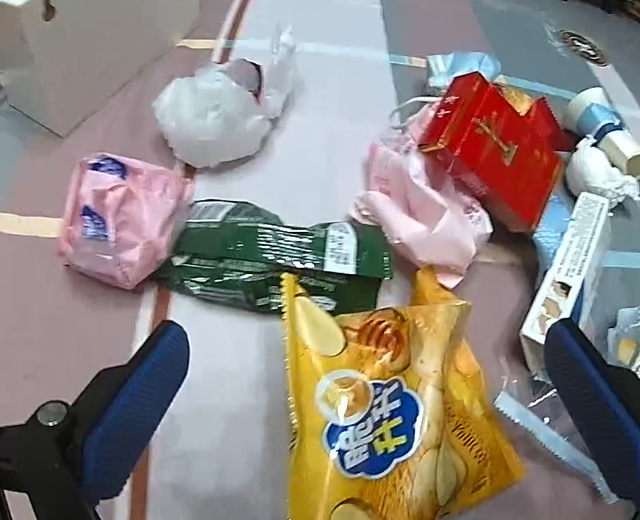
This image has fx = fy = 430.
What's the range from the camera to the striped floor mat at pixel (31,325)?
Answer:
Approx. 0.211 meters
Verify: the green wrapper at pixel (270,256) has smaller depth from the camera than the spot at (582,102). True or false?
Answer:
True
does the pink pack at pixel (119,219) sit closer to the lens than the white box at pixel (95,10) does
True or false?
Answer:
True
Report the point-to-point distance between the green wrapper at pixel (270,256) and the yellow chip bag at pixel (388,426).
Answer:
Approx. 0.102 meters
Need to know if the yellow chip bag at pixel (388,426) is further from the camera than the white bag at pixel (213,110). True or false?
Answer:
False
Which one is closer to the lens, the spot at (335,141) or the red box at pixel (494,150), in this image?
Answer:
The red box at pixel (494,150)
